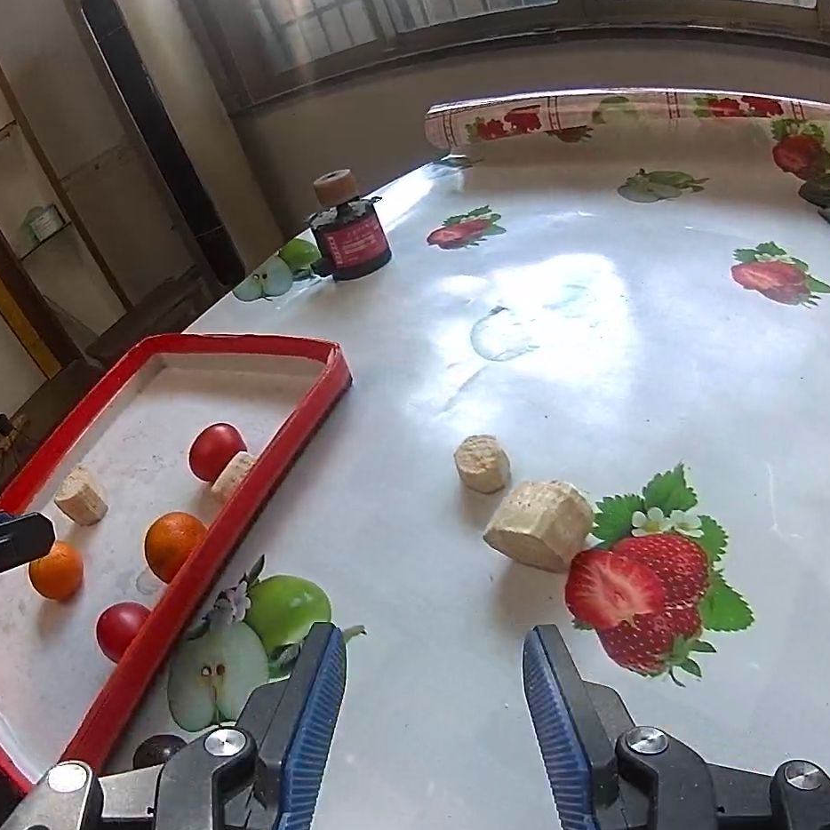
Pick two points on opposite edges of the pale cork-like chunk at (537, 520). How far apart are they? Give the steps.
Physical size ~ 3.7 cm
Edges: (501, 502), (586, 544)
Size in pixels = sqrt((586 - 501)**2 + (544 - 502)**2) = 95 px
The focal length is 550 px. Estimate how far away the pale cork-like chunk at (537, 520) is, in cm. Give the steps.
Distance = focal length * physical size / size in pixels = 550 * 3.7 / 95 = 21.4 cm
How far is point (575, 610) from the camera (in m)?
0.203
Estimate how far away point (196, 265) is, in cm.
186.0
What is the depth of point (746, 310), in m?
0.285
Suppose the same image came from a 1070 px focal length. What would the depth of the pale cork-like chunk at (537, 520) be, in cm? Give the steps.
Distance = focal length * physical size / size in pixels = 1070 * 3.7 / 95 = 41.7 cm
